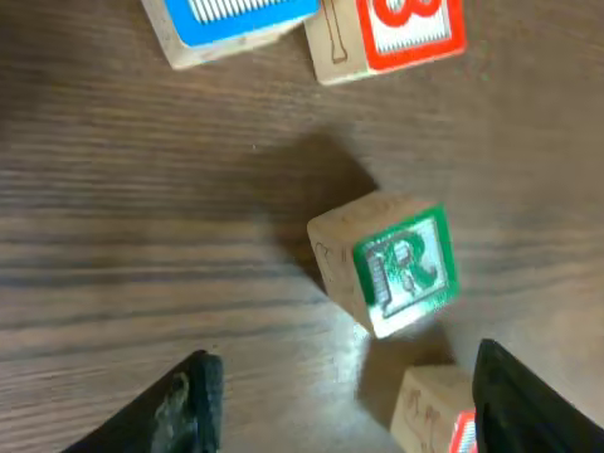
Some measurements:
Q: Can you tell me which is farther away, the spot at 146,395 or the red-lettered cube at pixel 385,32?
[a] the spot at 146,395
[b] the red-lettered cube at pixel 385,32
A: [b]
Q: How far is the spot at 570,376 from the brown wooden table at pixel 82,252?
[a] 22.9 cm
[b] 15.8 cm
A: [a]
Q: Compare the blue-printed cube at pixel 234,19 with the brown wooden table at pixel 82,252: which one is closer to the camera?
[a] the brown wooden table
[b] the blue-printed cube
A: [b]
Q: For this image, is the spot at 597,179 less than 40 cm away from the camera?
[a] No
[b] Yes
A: [b]
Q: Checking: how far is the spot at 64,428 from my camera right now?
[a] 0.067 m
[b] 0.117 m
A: [b]
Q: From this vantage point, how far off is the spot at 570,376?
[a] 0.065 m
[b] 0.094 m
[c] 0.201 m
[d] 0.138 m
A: [c]
